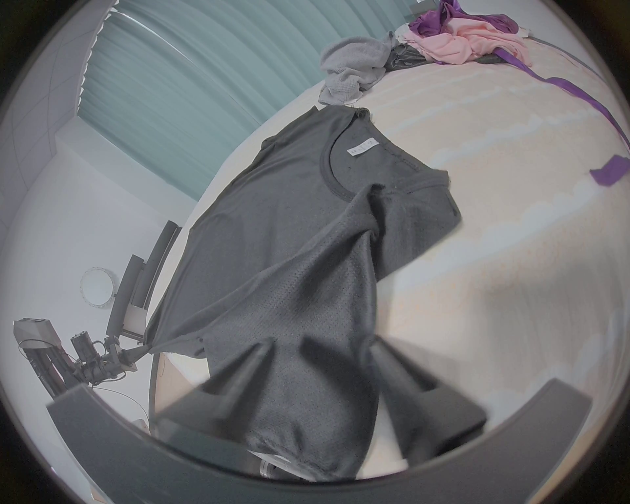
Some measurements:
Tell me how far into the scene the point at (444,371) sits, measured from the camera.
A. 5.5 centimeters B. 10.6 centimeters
A
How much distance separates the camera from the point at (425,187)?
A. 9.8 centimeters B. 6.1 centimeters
A
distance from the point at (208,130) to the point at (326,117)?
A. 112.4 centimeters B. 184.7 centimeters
B
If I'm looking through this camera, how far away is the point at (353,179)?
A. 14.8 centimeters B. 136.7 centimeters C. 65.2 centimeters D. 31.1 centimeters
A
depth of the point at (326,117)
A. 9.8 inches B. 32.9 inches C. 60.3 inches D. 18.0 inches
A
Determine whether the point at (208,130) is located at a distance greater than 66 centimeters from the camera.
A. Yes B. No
A
